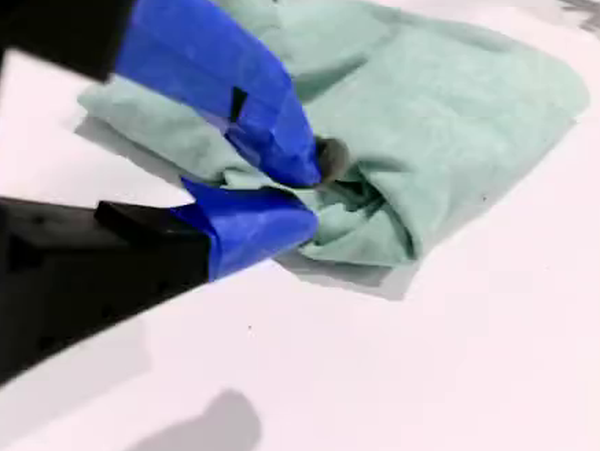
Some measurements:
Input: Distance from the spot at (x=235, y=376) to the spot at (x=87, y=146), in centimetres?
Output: Around 12.1 centimetres, point to point.
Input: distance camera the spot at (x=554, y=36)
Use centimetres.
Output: Maybe 31.8 centimetres.
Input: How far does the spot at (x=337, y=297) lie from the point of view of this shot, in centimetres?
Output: Estimated at 18.1 centimetres.
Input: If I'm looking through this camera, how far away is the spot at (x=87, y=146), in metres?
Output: Approximately 0.233 metres.
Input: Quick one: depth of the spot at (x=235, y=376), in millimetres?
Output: Close to 161 millimetres.
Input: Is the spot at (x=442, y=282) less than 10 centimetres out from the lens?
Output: no
